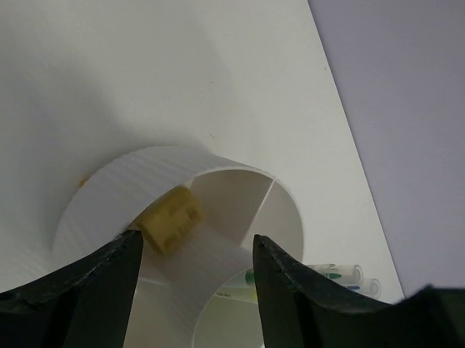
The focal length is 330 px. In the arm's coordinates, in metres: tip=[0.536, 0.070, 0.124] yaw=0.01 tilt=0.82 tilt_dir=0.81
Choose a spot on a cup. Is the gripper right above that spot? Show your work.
Cup: pixel (107, 208)
Where the gripper would land: (109, 186)
Error right in the image ≈ -0.026 m
Error up in the image ≈ 0.010 m (as if seen from straight overhead; perspective puts the point's pixel below the landing spot)
Image right, in the arm's axes = (cos(yaw), sin(yaw)) = (cos(0.01), sin(0.01)) = (1.000, 0.010)
Image up, in the arm's axes = (-sin(yaw), cos(yaw)) = (-0.010, 1.000)
Move = error right * image right + error up * image up = -0.026 * (1.000, 0.010) + 0.010 * (-0.010, 1.000) = (-0.026, 0.010) m
New position = tip + move = (0.536, 0.070) + (-0.026, 0.010) = (0.510, 0.080) m
Distance to move = sqrt((-0.026)^2 + 0.010^2) = 0.028 m
Lined up (within 0.02 m)? 0.028 >= 0.02, so no
